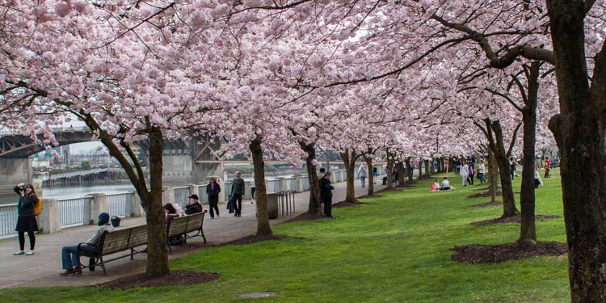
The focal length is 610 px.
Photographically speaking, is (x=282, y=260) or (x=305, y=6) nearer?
(x=305, y=6)

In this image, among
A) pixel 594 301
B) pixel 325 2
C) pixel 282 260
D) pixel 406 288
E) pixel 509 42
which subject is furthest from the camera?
pixel 282 260

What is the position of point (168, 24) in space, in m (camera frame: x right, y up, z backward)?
(-1.58, 1.49, -7.12)

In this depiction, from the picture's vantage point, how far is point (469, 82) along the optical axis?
11.5 metres

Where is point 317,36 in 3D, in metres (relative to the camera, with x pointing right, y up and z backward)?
(0.31, 2.41, -12.70)

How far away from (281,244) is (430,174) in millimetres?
58020

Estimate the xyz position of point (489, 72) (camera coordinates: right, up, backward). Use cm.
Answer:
(356, 151, -1158)

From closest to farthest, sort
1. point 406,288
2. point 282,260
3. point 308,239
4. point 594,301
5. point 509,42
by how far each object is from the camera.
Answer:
point 594,301 → point 406,288 → point 509,42 → point 282,260 → point 308,239

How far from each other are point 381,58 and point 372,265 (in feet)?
12.9

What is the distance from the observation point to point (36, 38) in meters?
10.1

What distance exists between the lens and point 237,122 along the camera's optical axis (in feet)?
50.0

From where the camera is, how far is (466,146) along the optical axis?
43.1 m

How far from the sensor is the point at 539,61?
10.7 meters

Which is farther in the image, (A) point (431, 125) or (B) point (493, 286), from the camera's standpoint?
(A) point (431, 125)

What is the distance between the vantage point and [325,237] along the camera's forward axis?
55.5 ft

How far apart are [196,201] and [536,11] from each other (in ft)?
38.4

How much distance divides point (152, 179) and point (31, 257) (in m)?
5.70

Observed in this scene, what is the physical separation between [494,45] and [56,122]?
1018 centimetres

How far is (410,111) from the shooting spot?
1487 cm

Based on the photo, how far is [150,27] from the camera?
1164 centimetres

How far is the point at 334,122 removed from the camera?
1969 cm

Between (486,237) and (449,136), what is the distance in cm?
1614

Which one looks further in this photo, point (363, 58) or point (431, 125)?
point (431, 125)
